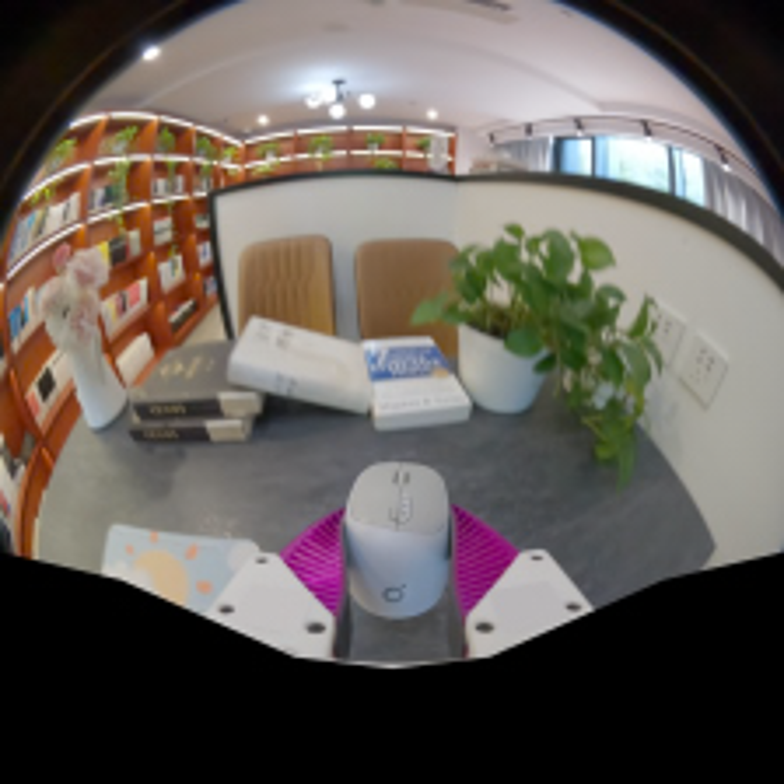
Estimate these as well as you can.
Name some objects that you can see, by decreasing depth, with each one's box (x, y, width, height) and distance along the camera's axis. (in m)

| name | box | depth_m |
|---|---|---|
| green potted plant | [364, 133, 21, 17] | 3.266 |
| green potted plant | [308, 136, 24, 32] | 3.216 |
| brown chair | [238, 234, 98, 102] | 1.137 |
| brown chair | [354, 238, 104, 119] | 0.983 |
| white book | [364, 336, 108, 94] | 0.474 |
| white flower vase | [458, 326, 88, 87] | 0.425 |
| white book | [228, 318, 143, 95] | 0.411 |
| dark gray book | [130, 340, 136, 80] | 0.404 |
| green potted plant | [413, 224, 249, 262] | 0.379 |
| dark gray book | [130, 416, 122, 28] | 0.375 |

